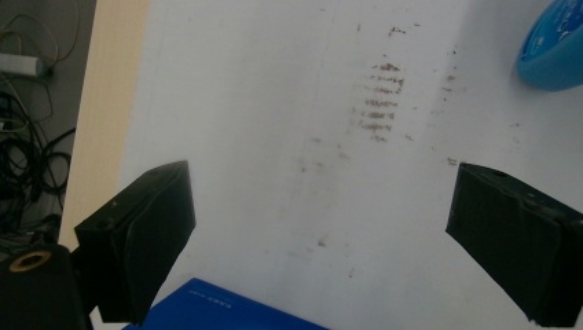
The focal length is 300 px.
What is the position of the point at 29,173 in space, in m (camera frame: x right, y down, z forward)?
(-1.075, 0.035, 1.214)

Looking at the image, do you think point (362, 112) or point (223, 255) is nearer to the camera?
point (362, 112)

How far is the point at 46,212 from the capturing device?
1213 millimetres

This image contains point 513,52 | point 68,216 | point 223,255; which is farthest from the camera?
point 68,216

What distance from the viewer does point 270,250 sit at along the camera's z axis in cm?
31.0

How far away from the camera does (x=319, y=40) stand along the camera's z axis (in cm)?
28.8

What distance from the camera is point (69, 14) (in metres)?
1.159

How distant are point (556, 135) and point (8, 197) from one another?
66.19 inches

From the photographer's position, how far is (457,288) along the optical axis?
274 mm

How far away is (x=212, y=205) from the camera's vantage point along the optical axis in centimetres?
32.1

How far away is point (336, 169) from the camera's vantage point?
291 millimetres

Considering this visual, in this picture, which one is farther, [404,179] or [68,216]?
[68,216]

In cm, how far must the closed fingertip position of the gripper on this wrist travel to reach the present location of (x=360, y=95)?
19.3

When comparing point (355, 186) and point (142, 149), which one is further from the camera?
point (142, 149)

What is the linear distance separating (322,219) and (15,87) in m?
1.538

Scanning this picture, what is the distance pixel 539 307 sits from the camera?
0.065m

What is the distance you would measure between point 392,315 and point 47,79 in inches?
58.80

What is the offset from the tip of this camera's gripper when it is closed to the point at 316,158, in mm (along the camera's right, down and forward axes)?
(15, -14, 181)

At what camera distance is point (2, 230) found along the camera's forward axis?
1214mm

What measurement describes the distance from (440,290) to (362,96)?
0.196m

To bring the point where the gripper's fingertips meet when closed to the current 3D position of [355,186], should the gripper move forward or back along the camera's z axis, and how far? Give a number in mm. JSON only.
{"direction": "forward", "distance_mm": 175}

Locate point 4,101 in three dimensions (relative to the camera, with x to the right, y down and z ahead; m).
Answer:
(-1.184, -0.265, 1.224)

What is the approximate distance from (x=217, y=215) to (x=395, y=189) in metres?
0.184

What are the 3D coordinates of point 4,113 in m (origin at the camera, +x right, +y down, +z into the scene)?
(-1.185, -0.215, 1.225)

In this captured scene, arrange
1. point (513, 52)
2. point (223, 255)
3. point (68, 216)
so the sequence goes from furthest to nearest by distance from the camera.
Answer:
point (68, 216) > point (223, 255) > point (513, 52)

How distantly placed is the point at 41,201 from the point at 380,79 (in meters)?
1.467

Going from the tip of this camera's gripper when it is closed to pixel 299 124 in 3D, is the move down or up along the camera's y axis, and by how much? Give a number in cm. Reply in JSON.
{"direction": "up", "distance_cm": 4.8}
